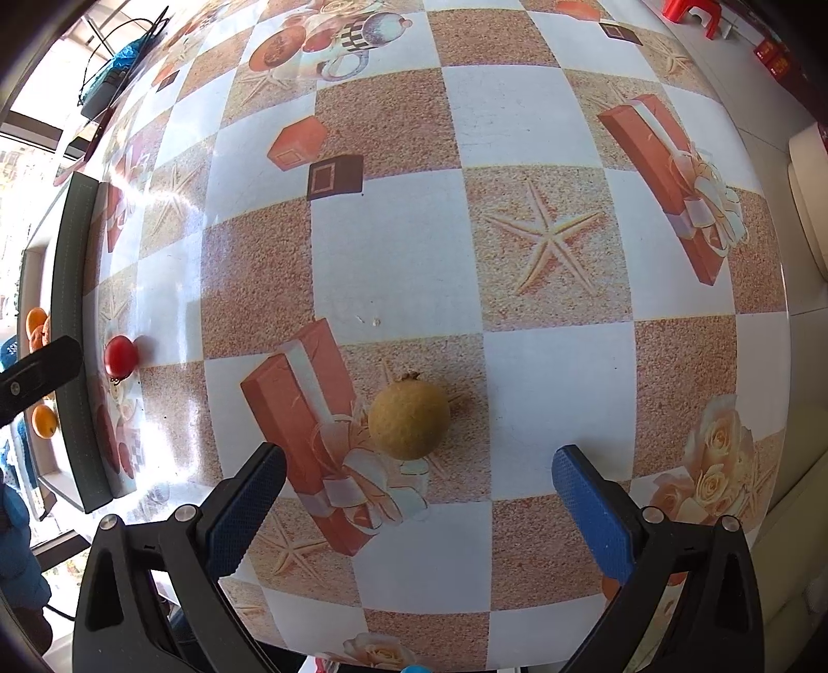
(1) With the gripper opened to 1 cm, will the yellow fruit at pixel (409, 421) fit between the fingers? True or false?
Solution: False
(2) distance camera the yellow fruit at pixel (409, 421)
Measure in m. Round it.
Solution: 0.11
